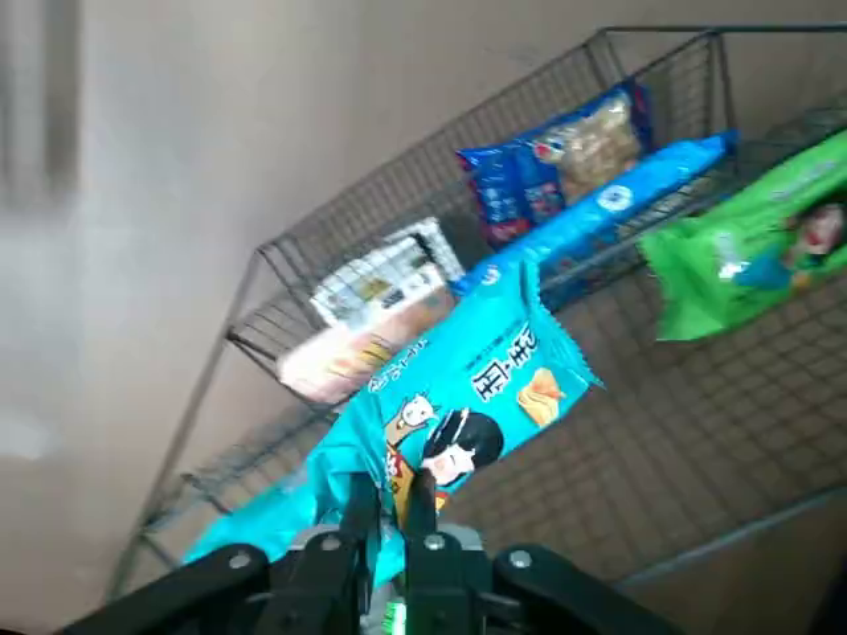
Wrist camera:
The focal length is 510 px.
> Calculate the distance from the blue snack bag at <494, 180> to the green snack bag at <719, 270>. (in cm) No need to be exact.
33 centimeters
